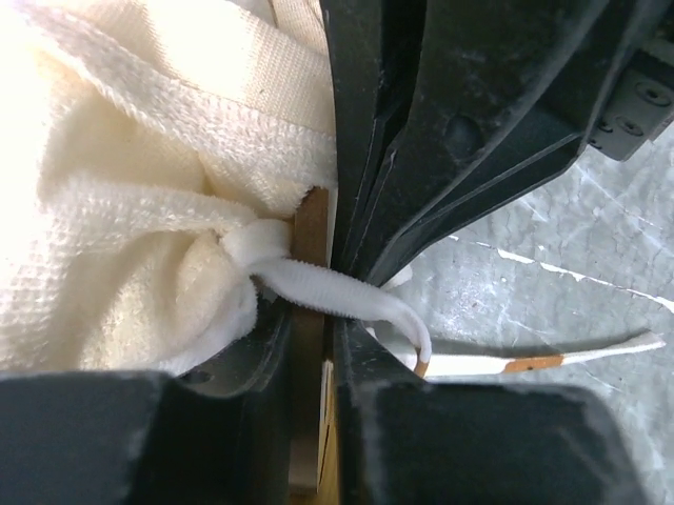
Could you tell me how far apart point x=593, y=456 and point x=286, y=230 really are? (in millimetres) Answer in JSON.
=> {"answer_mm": 89}
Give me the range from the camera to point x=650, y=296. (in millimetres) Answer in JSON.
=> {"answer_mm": 209}
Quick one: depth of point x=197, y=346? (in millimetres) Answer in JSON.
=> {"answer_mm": 89}
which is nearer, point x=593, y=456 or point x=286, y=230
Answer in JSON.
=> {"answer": "point x=593, y=456"}
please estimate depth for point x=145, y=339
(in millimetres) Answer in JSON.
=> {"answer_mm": 84}
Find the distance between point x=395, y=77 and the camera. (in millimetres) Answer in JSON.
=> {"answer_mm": 74}
